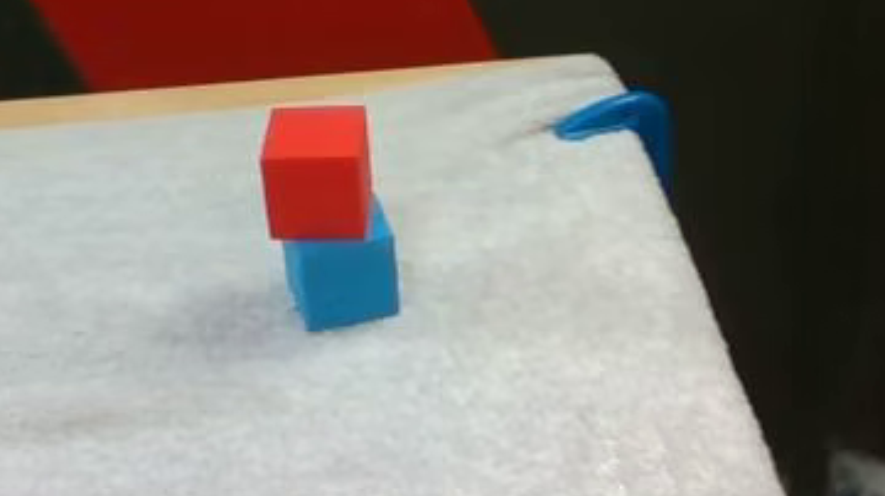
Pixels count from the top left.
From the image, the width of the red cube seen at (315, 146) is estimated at 4 cm.
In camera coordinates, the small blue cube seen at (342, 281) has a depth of 60 cm.
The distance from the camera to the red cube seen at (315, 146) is 58 cm.
